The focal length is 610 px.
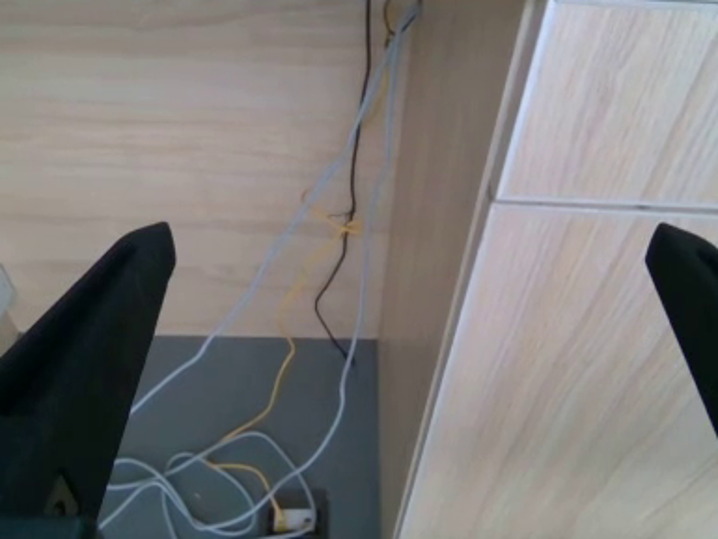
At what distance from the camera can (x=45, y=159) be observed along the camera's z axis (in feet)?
3.329

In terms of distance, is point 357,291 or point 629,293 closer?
point 629,293

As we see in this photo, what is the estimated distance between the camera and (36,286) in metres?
1.240

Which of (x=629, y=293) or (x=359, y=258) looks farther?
(x=359, y=258)

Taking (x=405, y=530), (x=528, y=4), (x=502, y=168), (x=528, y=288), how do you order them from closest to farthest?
(x=528, y=4) → (x=502, y=168) → (x=528, y=288) → (x=405, y=530)

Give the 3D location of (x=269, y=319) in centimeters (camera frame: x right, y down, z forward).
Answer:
(-17.7, 11.0, 130.8)

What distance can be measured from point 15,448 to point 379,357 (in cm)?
116.5

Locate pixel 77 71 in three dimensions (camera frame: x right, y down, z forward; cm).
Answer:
(-39.4, -27.8, 90.2)

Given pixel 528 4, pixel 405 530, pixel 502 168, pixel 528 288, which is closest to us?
pixel 528 4

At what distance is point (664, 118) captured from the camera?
323 millimetres

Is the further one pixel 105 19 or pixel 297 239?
pixel 297 239

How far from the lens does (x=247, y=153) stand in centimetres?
99.6

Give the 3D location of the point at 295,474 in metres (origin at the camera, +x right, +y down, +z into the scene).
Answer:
(-0.109, 0.379, 1.149)

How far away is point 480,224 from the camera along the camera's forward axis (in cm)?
38.8

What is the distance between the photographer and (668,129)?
1.076 ft

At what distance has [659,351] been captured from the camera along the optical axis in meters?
0.480

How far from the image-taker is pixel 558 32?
0.948 feet

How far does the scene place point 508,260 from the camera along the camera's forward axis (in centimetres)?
40.6

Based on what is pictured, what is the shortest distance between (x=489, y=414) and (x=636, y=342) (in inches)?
5.88

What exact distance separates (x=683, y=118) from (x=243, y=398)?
1.052 meters

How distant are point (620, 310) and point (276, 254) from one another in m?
0.790

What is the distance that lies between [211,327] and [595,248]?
1.040m

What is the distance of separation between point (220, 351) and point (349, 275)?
331mm
